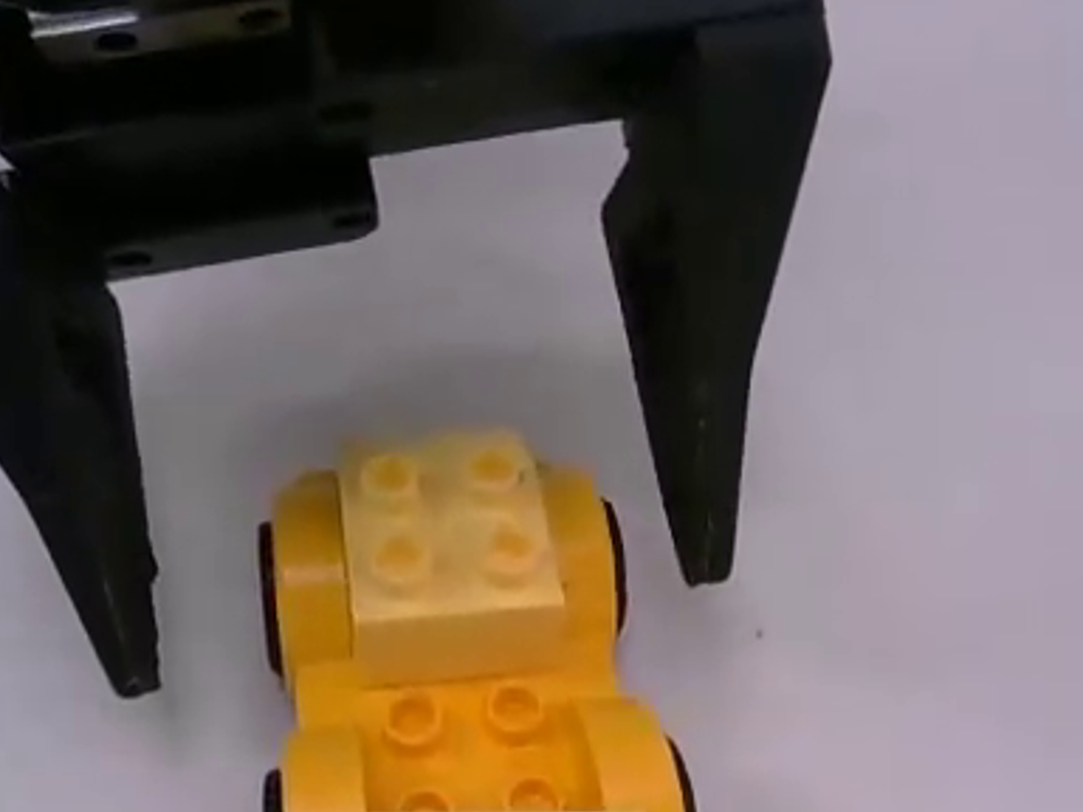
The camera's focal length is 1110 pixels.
- How much is the width of the pale yellow block near (447, 525)?
- 31 millimetres
- Let me know the depth of the pale yellow block near (447, 525).
- 168 millimetres
